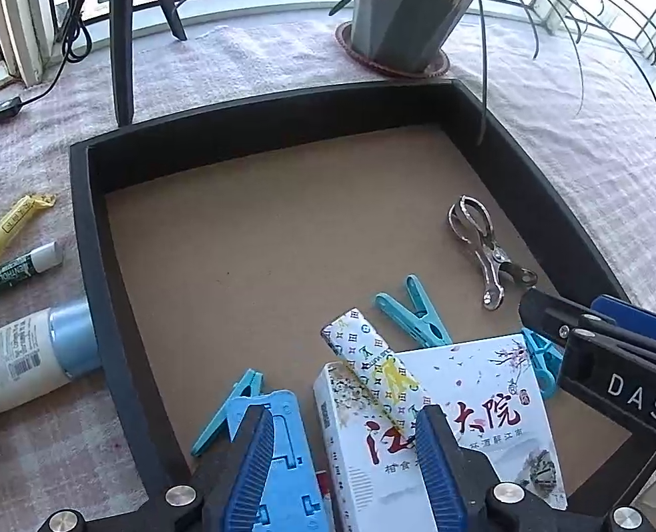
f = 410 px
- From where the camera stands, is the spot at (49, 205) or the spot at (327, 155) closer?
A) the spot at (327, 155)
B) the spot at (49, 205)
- B
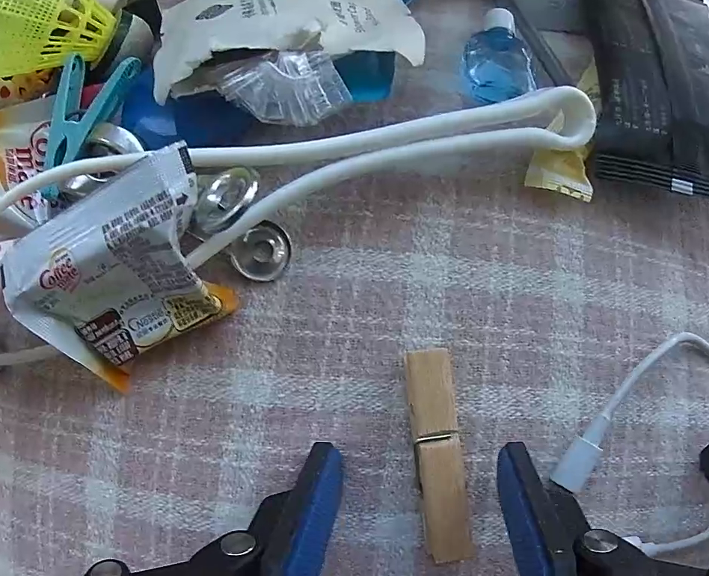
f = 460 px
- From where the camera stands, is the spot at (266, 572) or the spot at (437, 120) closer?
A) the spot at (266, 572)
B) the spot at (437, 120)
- A
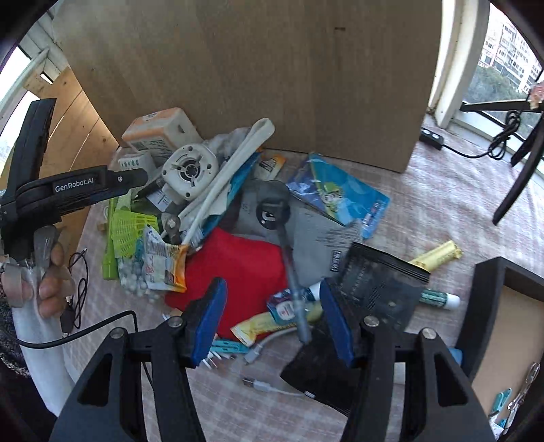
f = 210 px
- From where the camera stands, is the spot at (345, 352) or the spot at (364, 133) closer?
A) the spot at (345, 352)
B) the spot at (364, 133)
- A
